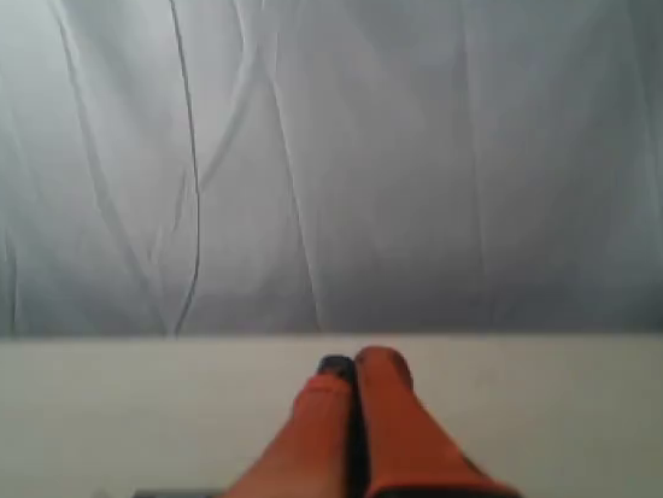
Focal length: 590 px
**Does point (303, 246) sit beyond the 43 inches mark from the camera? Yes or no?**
no

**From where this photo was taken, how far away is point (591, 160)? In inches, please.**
28 inches

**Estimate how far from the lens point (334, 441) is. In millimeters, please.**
84 millimeters

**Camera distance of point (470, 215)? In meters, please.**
0.77 meters

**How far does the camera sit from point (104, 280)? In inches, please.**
38 inches

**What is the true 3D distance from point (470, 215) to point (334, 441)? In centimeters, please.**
72 centimeters

